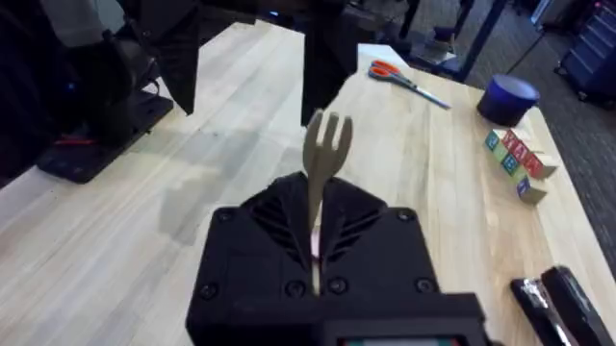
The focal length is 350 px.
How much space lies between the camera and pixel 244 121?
584 mm

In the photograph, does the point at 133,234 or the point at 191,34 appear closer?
the point at 191,34

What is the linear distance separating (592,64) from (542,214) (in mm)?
3676

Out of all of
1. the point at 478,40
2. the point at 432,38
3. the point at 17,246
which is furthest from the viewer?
the point at 432,38

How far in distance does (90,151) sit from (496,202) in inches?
23.36

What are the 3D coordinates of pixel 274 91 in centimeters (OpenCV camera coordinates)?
(-7.1, -14.6, 67.2)

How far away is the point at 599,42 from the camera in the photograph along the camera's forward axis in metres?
3.27

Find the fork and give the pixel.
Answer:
(325, 158)

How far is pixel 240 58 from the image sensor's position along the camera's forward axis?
2.445ft

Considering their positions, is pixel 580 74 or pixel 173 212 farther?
pixel 580 74

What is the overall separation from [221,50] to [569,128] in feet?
10.04

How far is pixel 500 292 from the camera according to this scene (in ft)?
1.42

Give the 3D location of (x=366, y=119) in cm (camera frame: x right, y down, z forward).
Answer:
(10.2, -9.1, 66.2)

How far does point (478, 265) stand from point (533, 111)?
0.55 m

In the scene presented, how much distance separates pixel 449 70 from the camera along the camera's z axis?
2261 millimetres

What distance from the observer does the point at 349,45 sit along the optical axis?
0.31m

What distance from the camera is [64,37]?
0.38 meters

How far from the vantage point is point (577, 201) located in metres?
0.60
